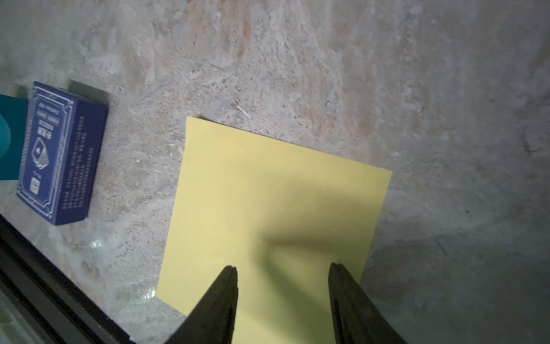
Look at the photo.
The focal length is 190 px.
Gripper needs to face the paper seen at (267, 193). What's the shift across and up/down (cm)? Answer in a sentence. To aim the arm at the paper, jog it 0.8 centimeters left and 2.8 centimeters up.
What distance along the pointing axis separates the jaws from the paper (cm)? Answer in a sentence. To be level with the paper, the gripper must still advance 3.0 centimeters.
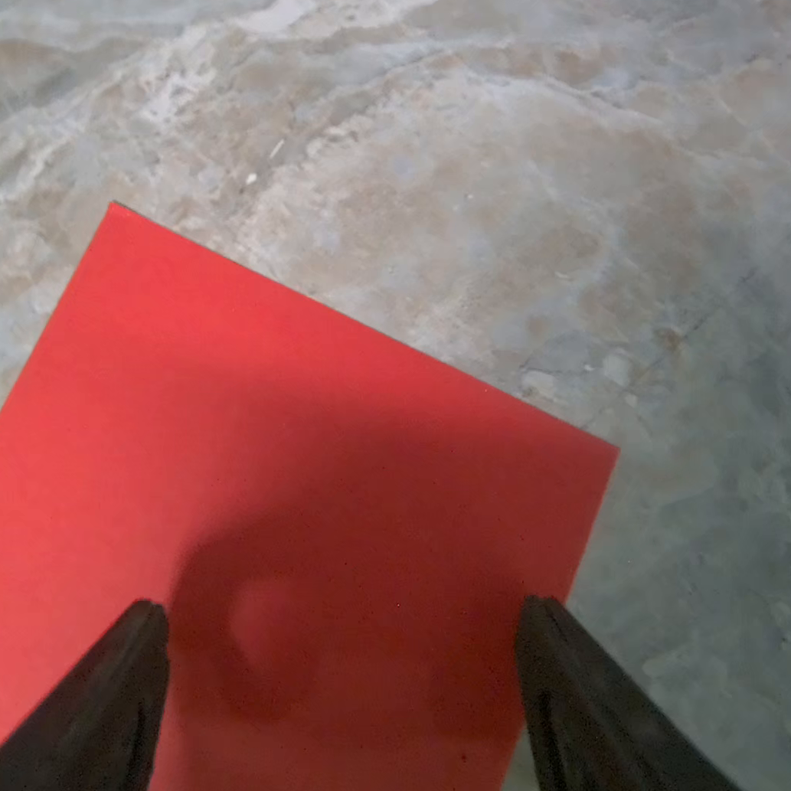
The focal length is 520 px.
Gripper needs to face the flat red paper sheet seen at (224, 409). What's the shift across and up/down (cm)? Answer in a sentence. To aim the arm at the flat red paper sheet, jog it 2.4 centimeters left and 2.7 centimeters up.
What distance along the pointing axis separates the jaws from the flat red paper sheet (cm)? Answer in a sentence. To be level with the flat red paper sheet, the gripper must still advance 2.9 centimeters.
